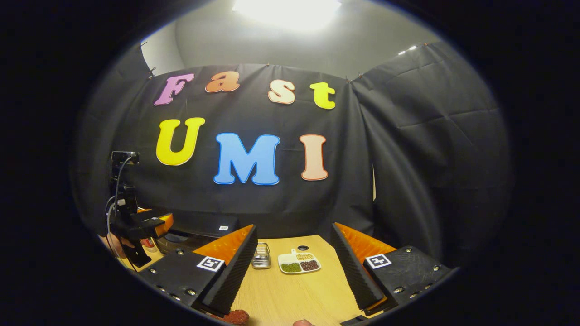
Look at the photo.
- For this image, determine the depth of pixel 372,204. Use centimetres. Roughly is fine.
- 80 centimetres
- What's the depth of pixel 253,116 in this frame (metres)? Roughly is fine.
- 0.77 metres
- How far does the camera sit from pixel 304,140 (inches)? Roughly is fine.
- 32 inches
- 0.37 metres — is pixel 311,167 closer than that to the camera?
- nope
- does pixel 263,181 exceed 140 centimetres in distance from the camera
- nope
